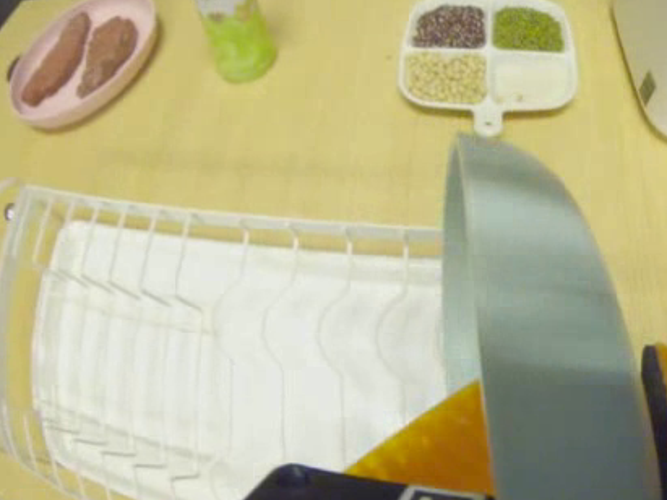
> The point at (231,51) is how far from the camera? Use centimeters. Just the number.
46.3
> Could you estimate how far the point at (455,411) is from the camera? Use centimeters. Just the number.
11.8
> what depth is the point at (516,41) at
Use centimeters. Just the number.
44.7
> For the point at (378,142) and the point at (258,353), how much farther from the camera is the first? Use centimeters. Just the number.
7.8
